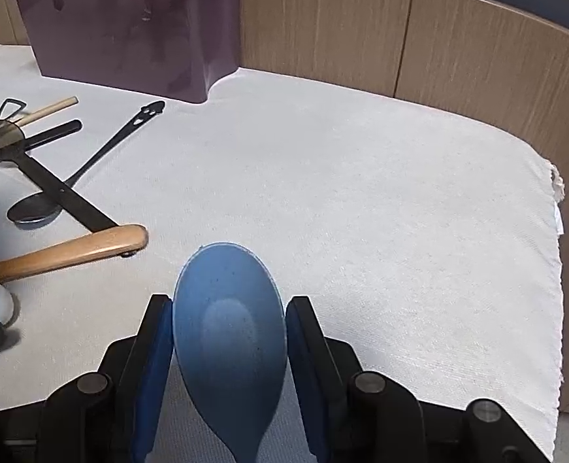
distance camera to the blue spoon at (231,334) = 4.5 inches.
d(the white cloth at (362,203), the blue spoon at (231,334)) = 4.8 inches.
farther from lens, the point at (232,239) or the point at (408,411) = The point at (232,239).
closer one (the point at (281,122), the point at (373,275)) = The point at (373,275).
